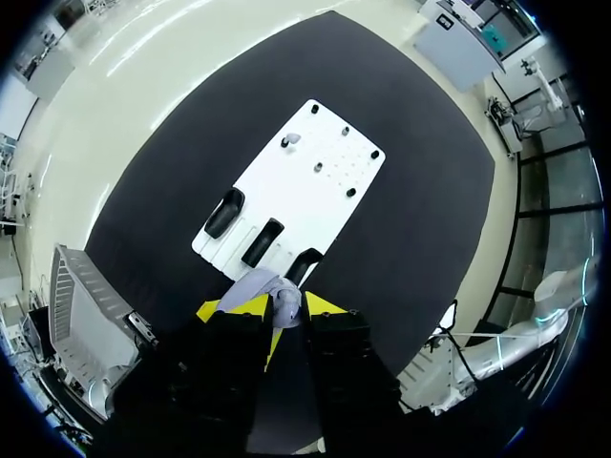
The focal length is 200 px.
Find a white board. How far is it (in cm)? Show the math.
Position in the image: (283, 186)
Opposite edges: (247, 169), (336, 236)
Apparent size = sqrt((336 - 247)**2 + (236 - 169)**2) = 111 px
Actual size ~ 15.7 cm
Distance from the camera = focal length * actual size / apparent size = 200 * 15.7 / 111 = 28.3 cm
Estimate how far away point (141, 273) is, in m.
0.248
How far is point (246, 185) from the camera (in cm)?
26.9
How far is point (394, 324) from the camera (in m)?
0.293
